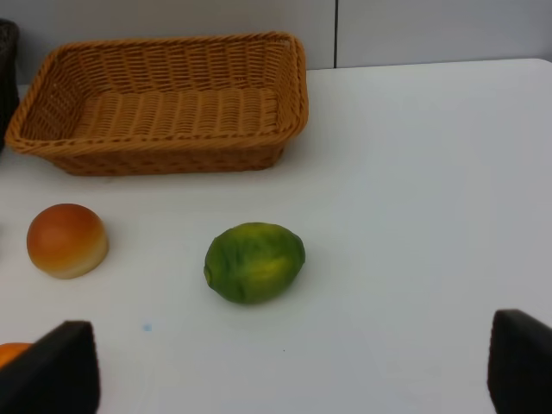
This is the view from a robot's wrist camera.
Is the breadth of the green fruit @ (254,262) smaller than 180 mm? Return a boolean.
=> True
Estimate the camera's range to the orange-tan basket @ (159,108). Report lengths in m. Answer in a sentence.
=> The orange-tan basket @ (159,108) has a depth from the camera of 0.625 m.
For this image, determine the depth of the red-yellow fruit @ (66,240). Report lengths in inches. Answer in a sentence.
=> In camera coordinates, the red-yellow fruit @ (66,240) has a depth of 17.2 in.
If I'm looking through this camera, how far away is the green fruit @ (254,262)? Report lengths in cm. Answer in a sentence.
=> The distance between the lens and the green fruit @ (254,262) is 39.8 cm.
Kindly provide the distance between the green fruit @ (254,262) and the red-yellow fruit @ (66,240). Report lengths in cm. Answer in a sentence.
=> The distance separating the green fruit @ (254,262) and the red-yellow fruit @ (66,240) is roughly 16.4 cm.
